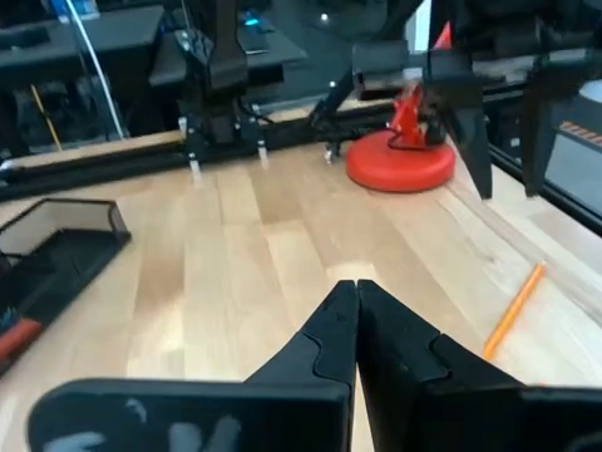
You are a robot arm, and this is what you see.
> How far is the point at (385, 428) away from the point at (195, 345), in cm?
About 30 centimeters.
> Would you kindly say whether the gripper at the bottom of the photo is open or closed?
The gripper looks closed, with its two black fingers meeting in the middle.
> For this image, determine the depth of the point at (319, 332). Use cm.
About 7 centimeters.
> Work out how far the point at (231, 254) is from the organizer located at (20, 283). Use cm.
About 20 centimeters.
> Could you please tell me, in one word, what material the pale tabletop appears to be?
Wood
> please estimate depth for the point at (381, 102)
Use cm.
About 74 centimeters.
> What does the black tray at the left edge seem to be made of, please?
Black mesh, probably metal
